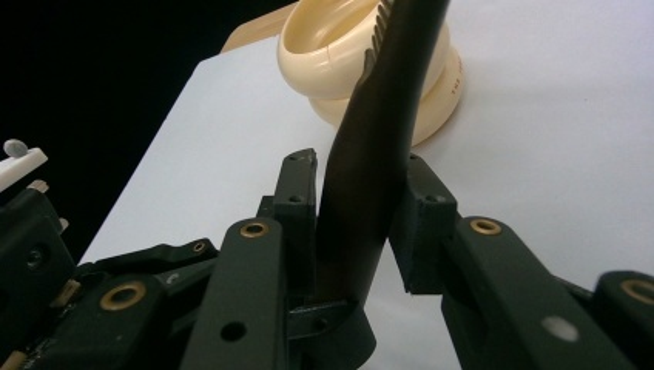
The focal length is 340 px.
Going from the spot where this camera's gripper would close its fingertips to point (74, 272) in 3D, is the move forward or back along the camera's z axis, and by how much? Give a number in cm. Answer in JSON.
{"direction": "forward", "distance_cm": 2.3}

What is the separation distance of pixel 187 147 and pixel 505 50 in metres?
0.389

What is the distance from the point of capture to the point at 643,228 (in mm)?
145

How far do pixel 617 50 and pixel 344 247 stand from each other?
0.211 meters

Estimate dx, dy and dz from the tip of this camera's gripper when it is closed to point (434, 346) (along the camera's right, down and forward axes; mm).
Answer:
(47, 74, 58)

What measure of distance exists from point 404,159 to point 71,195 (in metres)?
1.011

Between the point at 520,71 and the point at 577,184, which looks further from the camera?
the point at 520,71

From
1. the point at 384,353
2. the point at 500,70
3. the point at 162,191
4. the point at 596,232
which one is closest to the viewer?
the point at 596,232

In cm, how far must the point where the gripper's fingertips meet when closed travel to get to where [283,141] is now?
23.5

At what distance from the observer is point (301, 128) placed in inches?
12.83

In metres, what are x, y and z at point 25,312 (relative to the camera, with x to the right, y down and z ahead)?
(-0.099, 0.042, 0.110)

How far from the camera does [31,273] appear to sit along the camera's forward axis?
11.4 centimetres

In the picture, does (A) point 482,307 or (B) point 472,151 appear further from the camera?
(B) point 472,151

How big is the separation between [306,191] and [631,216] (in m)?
0.157

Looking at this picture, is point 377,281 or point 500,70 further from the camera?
point 500,70

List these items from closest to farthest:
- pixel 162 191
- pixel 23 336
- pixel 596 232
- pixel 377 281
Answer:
pixel 23 336, pixel 596 232, pixel 377 281, pixel 162 191

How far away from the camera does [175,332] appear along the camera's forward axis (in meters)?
0.065

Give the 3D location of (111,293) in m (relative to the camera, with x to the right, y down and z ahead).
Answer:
(-0.039, 0.020, 0.061)

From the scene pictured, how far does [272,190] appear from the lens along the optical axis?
307 millimetres

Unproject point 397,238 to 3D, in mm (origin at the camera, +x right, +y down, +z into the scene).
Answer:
(20, 15, 94)

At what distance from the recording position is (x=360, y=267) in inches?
3.66

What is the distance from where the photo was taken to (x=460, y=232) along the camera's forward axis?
0.248 ft

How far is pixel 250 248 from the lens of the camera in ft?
0.228

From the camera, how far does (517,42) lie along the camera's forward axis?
0.231 metres

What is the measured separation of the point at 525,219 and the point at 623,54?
0.363 ft

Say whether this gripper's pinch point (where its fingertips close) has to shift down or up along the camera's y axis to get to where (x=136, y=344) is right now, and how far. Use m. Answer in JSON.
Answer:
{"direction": "down", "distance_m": 0.016}
